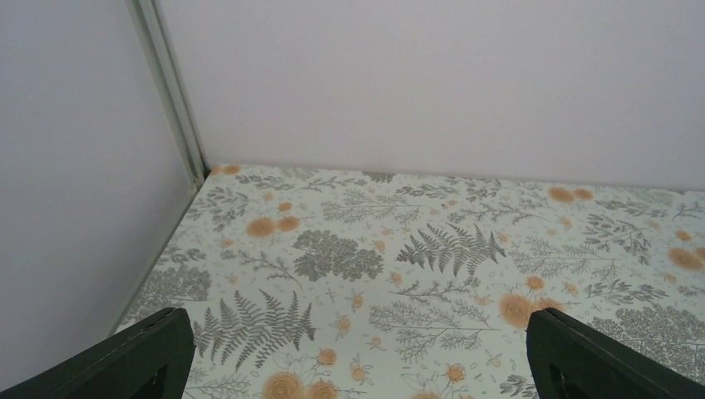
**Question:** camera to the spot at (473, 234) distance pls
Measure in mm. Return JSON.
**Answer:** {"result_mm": 531}

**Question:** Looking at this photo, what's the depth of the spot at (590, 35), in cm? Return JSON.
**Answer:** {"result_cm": 47.0}

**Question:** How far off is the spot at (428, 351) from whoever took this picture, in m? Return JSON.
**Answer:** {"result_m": 0.397}

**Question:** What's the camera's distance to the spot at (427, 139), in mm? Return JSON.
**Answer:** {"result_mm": 592}

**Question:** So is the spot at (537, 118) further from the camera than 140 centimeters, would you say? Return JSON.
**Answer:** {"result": false}

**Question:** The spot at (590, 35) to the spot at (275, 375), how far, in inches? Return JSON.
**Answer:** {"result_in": 22.4}

